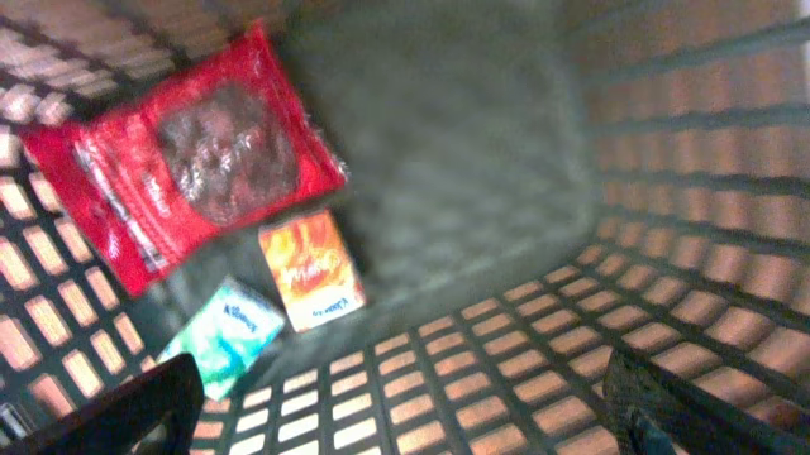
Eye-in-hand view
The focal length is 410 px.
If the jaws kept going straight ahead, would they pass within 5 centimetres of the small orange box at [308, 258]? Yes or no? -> No.
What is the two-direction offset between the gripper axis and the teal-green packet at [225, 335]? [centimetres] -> Left by 12.6 centimetres, then down by 12.1 centimetres.
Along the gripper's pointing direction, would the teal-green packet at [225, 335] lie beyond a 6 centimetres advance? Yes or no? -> Yes.
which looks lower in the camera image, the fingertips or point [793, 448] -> Point [793, 448].
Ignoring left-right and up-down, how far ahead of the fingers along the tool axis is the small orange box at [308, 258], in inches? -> 7.1 inches.
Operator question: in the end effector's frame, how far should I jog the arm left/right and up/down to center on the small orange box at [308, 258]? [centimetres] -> Left by 6.9 centimetres, then down by 7.5 centimetres.
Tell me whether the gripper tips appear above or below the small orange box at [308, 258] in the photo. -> Below.
